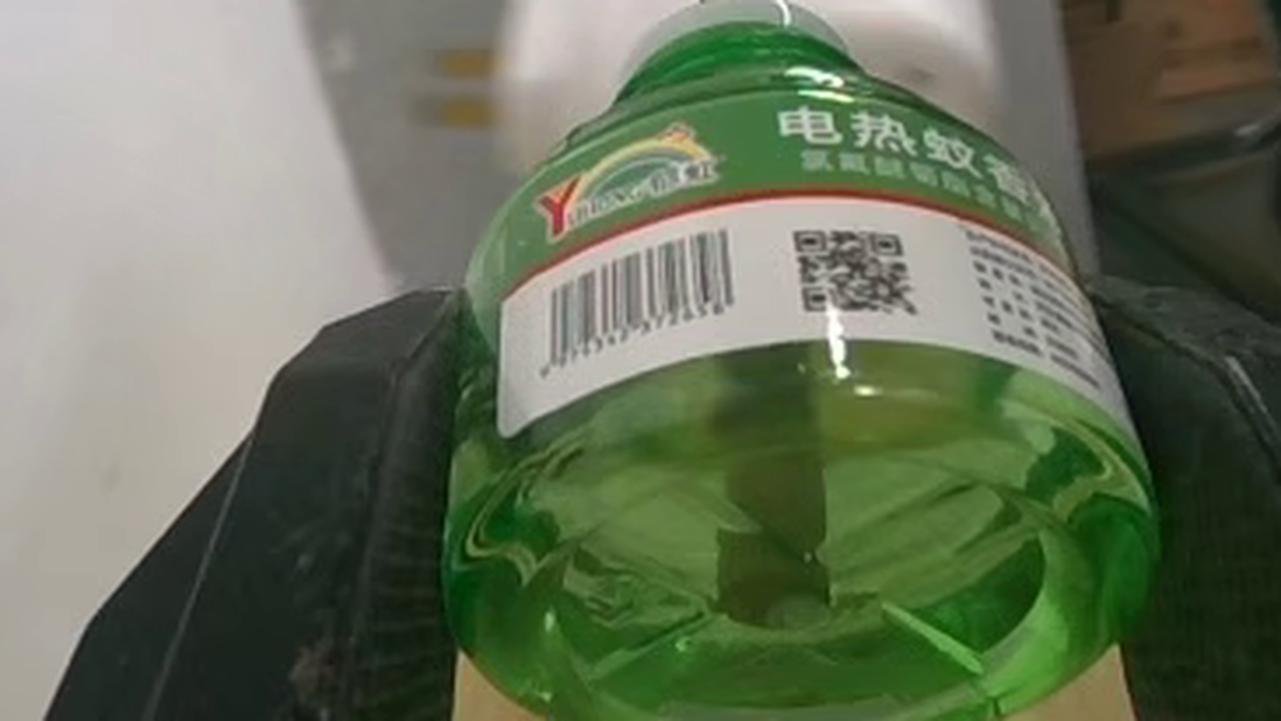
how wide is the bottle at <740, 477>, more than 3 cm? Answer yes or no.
yes
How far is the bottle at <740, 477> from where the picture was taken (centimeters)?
approx. 7.4 cm
